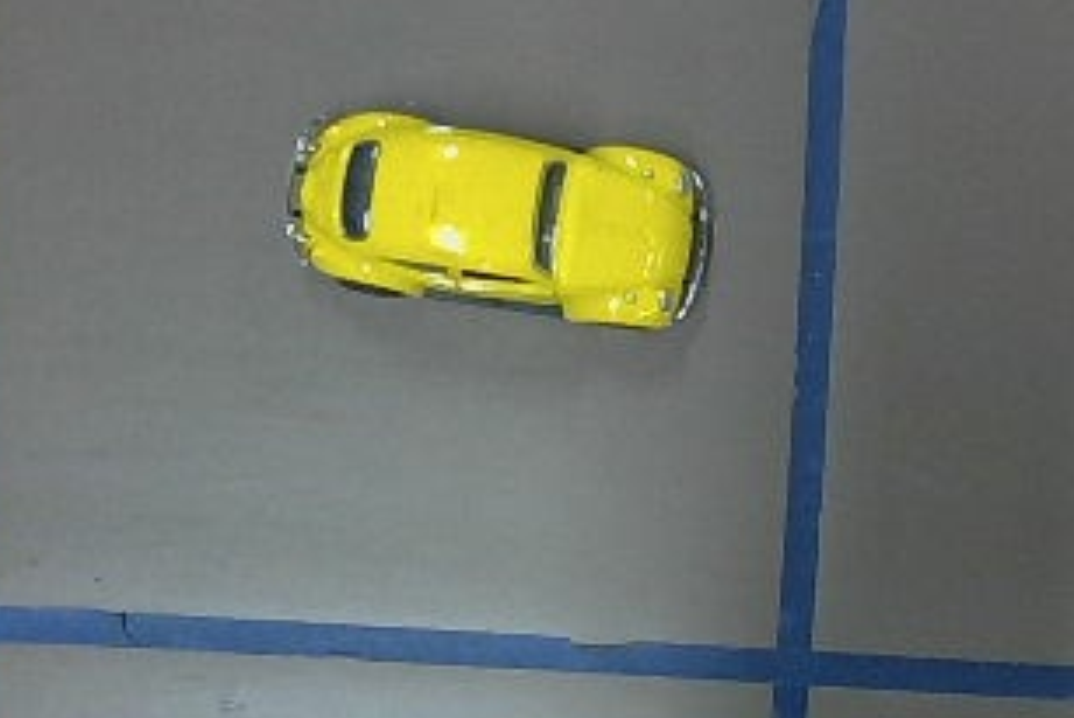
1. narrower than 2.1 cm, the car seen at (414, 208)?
No
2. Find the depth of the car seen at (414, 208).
About 42.8 cm from the camera.
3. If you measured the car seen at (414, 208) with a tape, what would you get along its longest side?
Maybe 11.5 cm.
